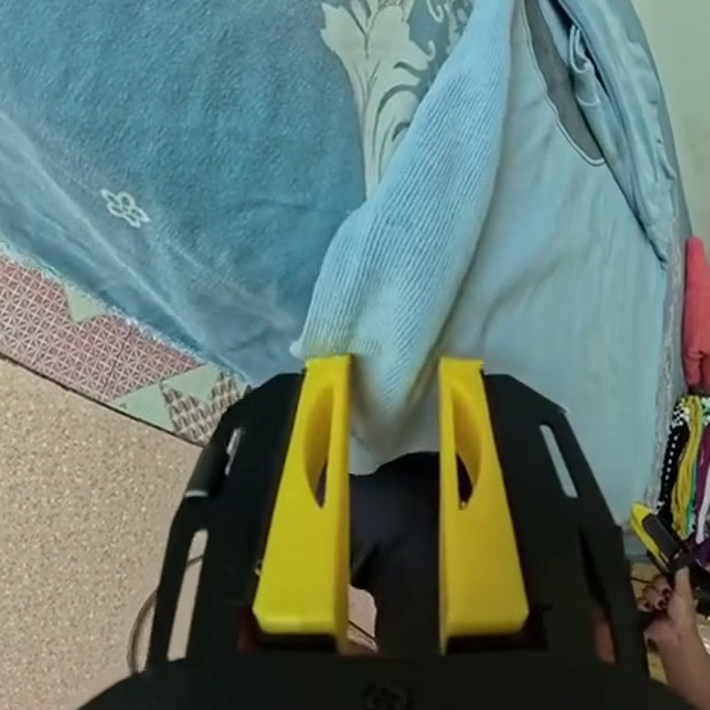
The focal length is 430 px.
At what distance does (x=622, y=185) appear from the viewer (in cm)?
57.0

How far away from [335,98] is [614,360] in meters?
0.518

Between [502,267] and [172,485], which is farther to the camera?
[172,485]

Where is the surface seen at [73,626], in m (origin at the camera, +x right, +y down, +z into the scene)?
(-0.612, 0.562, 0.682)

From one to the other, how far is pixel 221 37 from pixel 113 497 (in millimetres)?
839

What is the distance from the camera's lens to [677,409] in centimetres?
104.5

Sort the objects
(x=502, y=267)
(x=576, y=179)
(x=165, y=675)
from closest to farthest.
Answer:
(x=165, y=675) < (x=502, y=267) < (x=576, y=179)

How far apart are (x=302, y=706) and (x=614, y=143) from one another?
2.262 ft

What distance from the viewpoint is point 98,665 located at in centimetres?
71.0

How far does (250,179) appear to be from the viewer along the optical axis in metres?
0.184

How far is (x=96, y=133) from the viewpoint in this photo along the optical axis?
15.0 centimetres

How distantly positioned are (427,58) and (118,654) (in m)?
1.166

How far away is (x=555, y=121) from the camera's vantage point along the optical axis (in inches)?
15.06

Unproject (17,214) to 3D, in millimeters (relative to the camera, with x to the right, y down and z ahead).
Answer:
(-260, -110, 261)

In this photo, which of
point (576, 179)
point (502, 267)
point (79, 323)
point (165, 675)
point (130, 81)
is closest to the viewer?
point (165, 675)

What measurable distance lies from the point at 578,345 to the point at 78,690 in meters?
1.200

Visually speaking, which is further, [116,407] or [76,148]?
[116,407]

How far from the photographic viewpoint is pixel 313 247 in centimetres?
21.4

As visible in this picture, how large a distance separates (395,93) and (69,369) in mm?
727

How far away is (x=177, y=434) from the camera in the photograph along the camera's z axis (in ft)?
2.708

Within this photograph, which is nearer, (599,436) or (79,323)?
(599,436)

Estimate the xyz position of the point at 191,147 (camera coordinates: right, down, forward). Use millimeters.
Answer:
(-71, -90, 166)

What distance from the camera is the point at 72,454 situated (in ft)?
2.275
